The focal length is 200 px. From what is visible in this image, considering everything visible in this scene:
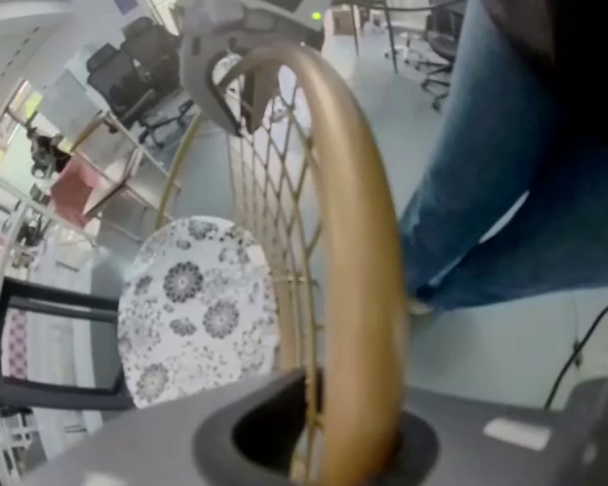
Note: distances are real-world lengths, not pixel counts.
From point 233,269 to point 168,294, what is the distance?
0.547 ft

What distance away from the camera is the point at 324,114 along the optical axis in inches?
4.22

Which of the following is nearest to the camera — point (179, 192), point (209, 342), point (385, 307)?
point (385, 307)

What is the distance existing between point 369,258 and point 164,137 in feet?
7.658

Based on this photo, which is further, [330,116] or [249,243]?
[249,243]

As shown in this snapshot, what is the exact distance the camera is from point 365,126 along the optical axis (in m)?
0.106

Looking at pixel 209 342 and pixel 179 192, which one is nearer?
pixel 209 342

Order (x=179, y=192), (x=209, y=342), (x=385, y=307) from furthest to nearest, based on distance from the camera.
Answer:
(x=179, y=192) > (x=209, y=342) > (x=385, y=307)

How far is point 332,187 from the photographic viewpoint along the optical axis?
0.102 meters

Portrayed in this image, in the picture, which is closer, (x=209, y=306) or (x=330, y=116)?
(x=330, y=116)

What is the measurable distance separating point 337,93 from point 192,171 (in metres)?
1.499

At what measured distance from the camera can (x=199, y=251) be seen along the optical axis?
36.3 cm

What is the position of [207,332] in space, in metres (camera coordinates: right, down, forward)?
(-0.182, 0.162, 0.320)

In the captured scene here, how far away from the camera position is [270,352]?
0.835ft

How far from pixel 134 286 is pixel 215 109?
42.5cm

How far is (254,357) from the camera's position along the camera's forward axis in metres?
0.263

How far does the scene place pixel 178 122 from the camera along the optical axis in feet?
5.322

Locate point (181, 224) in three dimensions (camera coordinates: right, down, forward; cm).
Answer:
(-24.9, -4.4, 36.7)

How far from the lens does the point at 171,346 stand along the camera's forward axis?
0.314 metres

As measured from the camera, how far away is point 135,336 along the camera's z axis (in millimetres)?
321

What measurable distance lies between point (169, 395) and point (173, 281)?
0.737 feet

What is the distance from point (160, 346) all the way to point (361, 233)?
1.452ft

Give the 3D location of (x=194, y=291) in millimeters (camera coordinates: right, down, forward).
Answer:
(-220, 93, 354)
